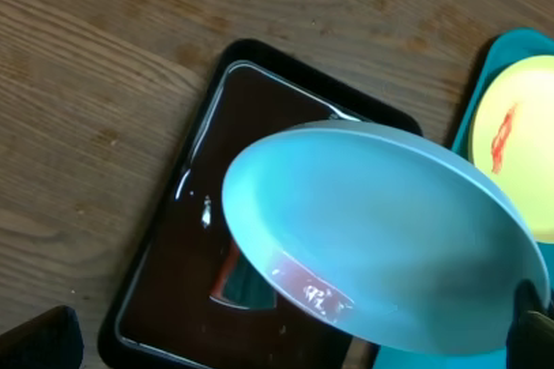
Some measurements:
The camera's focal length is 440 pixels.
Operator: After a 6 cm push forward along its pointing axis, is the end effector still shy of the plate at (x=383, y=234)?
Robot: yes
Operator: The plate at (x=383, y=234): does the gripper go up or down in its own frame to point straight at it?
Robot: Move down.
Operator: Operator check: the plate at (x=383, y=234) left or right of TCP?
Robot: Looks like right.
